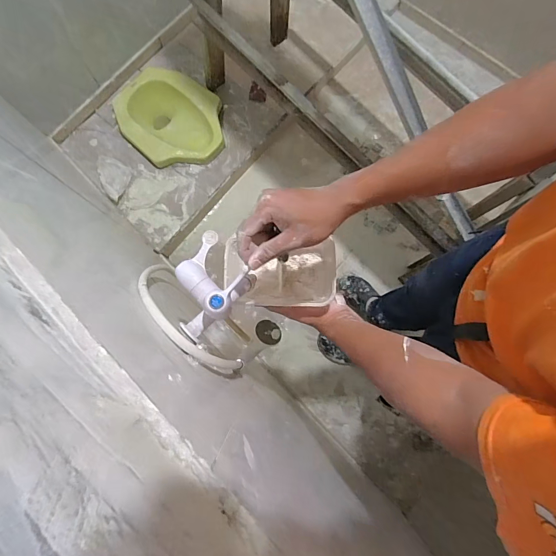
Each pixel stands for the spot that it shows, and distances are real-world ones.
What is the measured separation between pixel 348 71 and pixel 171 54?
0.733m

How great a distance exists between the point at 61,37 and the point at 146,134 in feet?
1.239

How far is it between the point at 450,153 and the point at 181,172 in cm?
117.3

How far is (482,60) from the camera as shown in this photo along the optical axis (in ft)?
5.029

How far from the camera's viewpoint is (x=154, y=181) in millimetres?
1342

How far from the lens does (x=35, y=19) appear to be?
106.5cm

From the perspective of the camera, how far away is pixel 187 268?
1.629ft

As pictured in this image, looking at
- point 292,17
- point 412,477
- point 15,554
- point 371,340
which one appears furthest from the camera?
point 292,17

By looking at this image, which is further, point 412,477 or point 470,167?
point 412,477

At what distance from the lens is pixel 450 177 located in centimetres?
37.4

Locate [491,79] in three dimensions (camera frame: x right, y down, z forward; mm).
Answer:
(923, -860, 1517)

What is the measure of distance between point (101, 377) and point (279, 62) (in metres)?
1.538

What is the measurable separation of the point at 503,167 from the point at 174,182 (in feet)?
3.922

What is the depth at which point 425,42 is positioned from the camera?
1.587 meters

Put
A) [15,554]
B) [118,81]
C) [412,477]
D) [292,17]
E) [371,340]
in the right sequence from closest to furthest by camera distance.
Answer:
[15,554]
[371,340]
[412,477]
[118,81]
[292,17]

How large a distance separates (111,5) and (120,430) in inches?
57.51

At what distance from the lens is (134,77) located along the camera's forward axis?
139.8 centimetres

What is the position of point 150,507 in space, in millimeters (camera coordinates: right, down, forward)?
(-69, 124, 191)

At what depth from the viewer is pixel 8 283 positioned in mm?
253

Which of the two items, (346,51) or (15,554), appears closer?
(15,554)

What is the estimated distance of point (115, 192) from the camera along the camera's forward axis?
4.288 ft

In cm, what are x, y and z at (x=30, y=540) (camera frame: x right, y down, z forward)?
(-8.9, 9.4, 12.6)

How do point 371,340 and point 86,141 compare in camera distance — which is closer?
point 371,340
